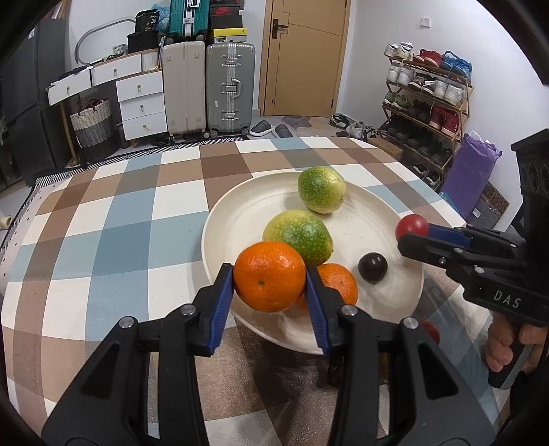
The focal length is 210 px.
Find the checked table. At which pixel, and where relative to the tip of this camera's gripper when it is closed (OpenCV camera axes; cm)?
[120,240], offset (-15.3, -0.8, 4.8)

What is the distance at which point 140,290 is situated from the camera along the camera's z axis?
144mm

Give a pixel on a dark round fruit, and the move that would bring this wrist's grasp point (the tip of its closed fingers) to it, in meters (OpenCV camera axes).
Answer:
(372, 268), offset (0.085, 0.008, 0.022)

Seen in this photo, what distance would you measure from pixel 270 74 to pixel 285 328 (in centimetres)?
216.0

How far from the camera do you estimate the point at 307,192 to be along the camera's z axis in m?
0.206

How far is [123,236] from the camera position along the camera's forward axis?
0.184 m

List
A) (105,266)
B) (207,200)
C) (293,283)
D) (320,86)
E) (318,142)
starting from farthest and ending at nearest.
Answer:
(320,86)
(318,142)
(207,200)
(105,266)
(293,283)

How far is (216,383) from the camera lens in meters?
0.101

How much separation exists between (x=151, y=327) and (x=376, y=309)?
0.518 ft

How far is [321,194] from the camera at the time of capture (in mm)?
198

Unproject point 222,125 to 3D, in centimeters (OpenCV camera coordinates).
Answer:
(-34.1, -66.7, 145.6)

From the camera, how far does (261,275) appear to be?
4.05 inches

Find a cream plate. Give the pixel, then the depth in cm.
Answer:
[240, 220], 20.5 cm

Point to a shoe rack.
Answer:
[429,100]

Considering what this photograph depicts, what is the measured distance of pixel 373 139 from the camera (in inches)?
52.80

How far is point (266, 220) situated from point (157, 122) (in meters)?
1.497

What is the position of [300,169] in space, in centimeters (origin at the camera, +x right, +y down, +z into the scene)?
(4.7, -6.7, 30.5)

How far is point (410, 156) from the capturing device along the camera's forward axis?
1.281 meters

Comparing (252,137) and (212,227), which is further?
(252,137)

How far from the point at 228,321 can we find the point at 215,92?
1.515 meters

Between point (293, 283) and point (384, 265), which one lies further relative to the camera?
point (384, 265)
